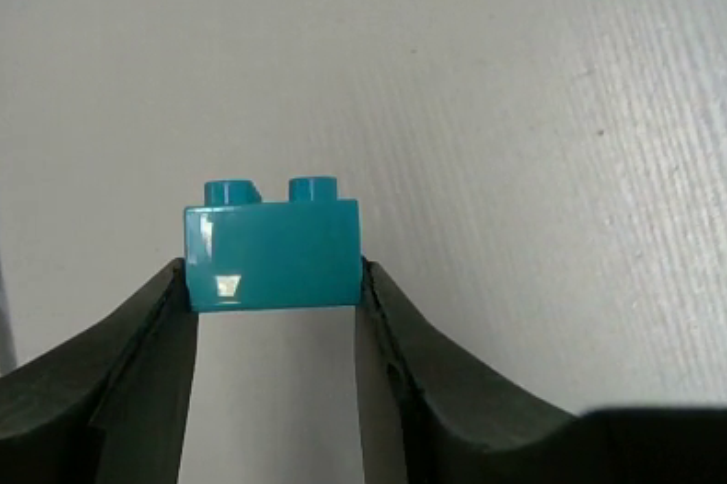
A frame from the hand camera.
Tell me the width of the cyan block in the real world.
0.019 metres
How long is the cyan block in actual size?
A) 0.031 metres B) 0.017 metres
A)
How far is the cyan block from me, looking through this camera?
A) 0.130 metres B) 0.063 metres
A)
